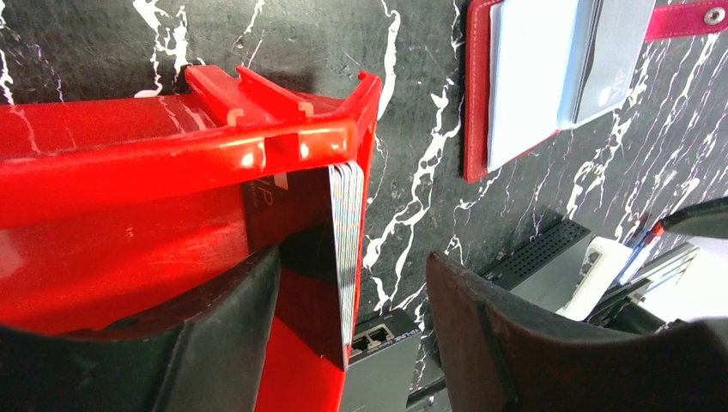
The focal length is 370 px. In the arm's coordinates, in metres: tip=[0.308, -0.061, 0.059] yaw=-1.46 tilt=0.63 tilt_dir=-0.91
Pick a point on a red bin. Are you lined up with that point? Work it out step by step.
Red bin: at (172, 154)
Going straight down, the gripper lands at: (305, 205)
Error right in the image ≈ -0.057 m
Error up in the image ≈ 0.070 m
Image right, in the arm's axes = (cos(yaw), sin(yaw)) = (cos(-1.46), sin(-1.46)) = (0.111, -0.994)
Image up, in the arm's axes = (-sin(yaw), cos(yaw)) = (0.994, 0.111)
Move = error right × image right + error up × image up = -0.057 × (0.111, -0.994) + 0.070 × (0.994, 0.111) = (0.063, 0.064) m
Goal = tip + move = (0.308, -0.061) + (0.063, 0.064) = (0.371, 0.003) m
Length of the move = √(0.063² + 0.064²) = 0.090 m
Lined up (within 0.02 m)? 0.090 ≥ 0.02, so no
